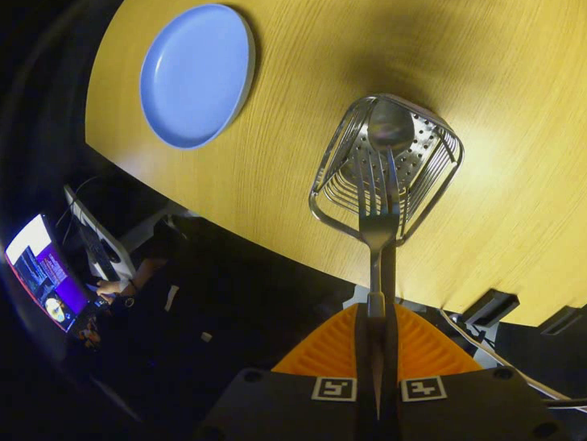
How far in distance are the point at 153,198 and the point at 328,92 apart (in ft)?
4.86

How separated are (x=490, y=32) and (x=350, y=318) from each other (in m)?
0.27

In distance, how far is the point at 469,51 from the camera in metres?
0.14

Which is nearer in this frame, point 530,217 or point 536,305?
point 530,217

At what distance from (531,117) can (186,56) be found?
406 millimetres

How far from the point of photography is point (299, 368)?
0.08 metres

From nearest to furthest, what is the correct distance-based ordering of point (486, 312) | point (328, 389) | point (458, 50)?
point (328, 389) → point (458, 50) → point (486, 312)

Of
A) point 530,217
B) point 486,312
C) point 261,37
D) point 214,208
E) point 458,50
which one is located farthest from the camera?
point 214,208

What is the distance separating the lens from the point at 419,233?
0.907 ft

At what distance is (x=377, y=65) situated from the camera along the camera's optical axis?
193 millimetres

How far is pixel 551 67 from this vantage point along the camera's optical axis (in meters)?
0.10

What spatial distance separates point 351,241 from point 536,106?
10.94 inches

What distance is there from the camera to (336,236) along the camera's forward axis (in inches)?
13.32

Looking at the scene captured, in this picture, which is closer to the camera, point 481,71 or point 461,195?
point 481,71

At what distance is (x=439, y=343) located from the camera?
3.31 inches

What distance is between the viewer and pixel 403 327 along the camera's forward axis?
10.3 cm

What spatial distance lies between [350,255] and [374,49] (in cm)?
28.6

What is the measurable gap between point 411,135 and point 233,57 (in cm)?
22.0

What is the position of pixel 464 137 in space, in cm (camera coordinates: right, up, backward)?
(15.0, 8.8, -19.1)

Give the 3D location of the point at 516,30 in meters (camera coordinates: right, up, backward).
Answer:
(0.169, 0.192, -0.103)

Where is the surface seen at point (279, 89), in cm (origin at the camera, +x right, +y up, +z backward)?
(-2.6, 15.8, -25.4)

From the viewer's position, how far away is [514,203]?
19.7 centimetres

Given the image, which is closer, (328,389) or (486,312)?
(328,389)
